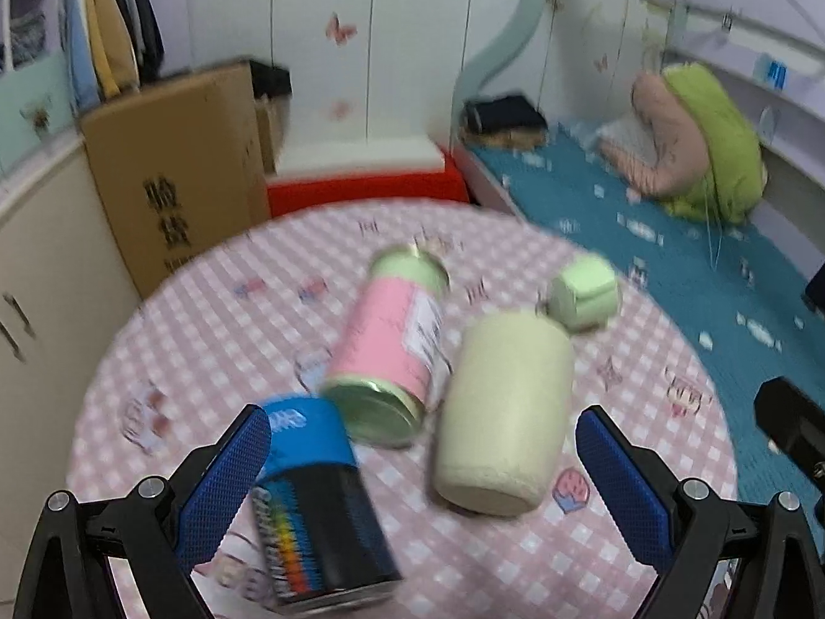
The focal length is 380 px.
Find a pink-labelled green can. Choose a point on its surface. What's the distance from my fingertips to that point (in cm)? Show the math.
Where the fingertips would meet: at (420, 402), depth ≈ 13.1 cm
Pink-labelled green can: at (381, 370), depth ≈ 21.2 cm
Forward = object depth − fingertip depth = 21.2 − 13.1 = 8.1 cm
Right of the fingertips ≈ -2.2 cm
Down from the fingertips ≈ 0.3 cm
Distance = √(forward² + right² + down²) = √(8.1² + (-2.2)² + 0.3²) = 8.4 cm
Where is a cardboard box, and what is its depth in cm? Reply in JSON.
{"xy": [173, 151], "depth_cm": 77.1}
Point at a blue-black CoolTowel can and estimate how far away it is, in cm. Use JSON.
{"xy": [325, 546], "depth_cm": 13.8}
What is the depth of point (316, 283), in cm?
36.6
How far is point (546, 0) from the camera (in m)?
1.24
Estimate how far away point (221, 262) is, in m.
0.39
